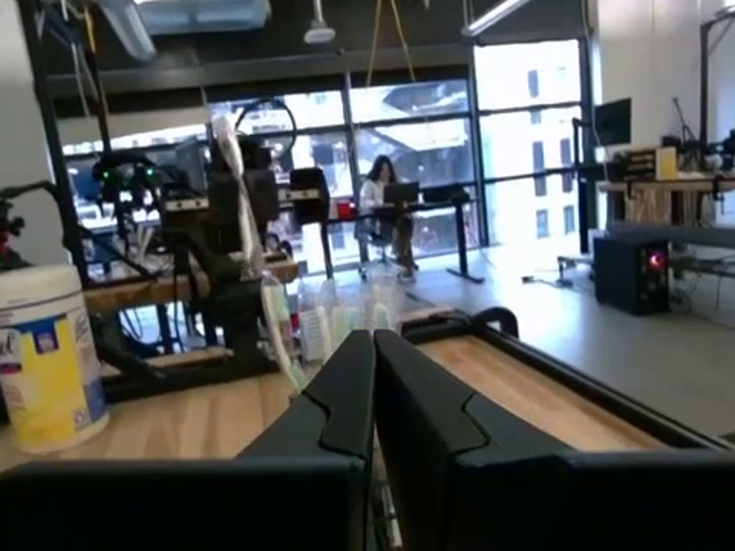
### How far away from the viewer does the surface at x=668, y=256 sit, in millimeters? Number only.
3114

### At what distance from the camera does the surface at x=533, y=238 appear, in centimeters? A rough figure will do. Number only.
522

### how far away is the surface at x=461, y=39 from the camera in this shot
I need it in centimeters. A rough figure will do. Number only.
473

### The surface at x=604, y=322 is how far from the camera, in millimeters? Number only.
3077

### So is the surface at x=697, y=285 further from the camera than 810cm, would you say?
no

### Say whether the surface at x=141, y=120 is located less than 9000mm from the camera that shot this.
yes

